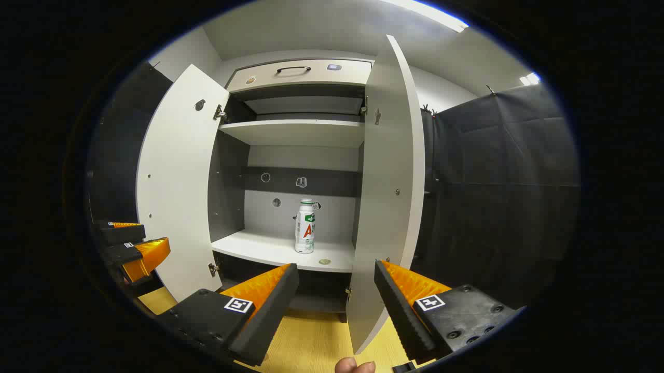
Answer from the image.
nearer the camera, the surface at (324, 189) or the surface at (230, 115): the surface at (230, 115)
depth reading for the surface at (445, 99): 119.1 cm
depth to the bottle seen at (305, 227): 51.3 cm
